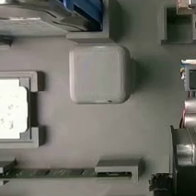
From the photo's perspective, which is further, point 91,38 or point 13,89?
point 13,89

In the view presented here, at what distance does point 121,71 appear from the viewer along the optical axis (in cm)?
17.9

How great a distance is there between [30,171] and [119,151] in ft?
0.251

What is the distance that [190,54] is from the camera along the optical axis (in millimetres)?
307

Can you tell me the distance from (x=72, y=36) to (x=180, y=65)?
0.314ft

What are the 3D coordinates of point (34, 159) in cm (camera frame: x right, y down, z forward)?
(-5.4, 5.4, 33.9)

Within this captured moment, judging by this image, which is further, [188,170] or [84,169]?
[84,169]

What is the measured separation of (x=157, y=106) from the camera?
0.316m

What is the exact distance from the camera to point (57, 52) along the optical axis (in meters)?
0.328

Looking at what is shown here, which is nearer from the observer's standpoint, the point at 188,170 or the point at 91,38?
the point at 188,170

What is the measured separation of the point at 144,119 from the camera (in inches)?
12.55

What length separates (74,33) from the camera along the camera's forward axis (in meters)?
0.286

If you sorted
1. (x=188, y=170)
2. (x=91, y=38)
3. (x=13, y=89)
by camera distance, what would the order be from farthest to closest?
(x=13, y=89) → (x=91, y=38) → (x=188, y=170)

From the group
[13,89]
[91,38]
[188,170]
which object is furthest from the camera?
[13,89]

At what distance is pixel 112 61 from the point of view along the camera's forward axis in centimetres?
17.9

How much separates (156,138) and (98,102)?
0.487 ft

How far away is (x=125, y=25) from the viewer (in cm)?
31.6

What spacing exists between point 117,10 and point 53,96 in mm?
94

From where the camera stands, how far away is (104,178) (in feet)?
0.990

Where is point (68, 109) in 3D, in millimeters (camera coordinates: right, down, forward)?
(-25, 10, 331)

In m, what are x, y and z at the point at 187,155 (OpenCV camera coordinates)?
(0.034, 0.022, 0.135)

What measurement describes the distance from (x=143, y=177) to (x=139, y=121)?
1.99 inches
